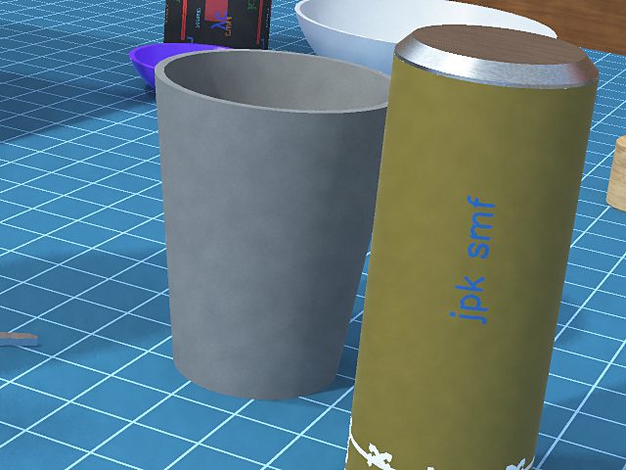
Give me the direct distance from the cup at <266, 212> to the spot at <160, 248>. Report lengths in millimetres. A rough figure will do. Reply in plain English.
They're about 159 millimeters apart.

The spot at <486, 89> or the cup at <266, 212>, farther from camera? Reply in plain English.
The cup at <266, 212> is further away.

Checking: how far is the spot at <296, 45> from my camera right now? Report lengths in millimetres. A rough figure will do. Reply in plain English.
I'd say 964 millimeters.

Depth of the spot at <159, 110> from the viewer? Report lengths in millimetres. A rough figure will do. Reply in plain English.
The spot at <159, 110> sits about 433 millimeters away.

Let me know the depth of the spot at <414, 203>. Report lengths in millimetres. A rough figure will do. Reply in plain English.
352 millimeters from the camera.

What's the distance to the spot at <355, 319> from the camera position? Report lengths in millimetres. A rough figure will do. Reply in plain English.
Its depth is about 520 millimeters.

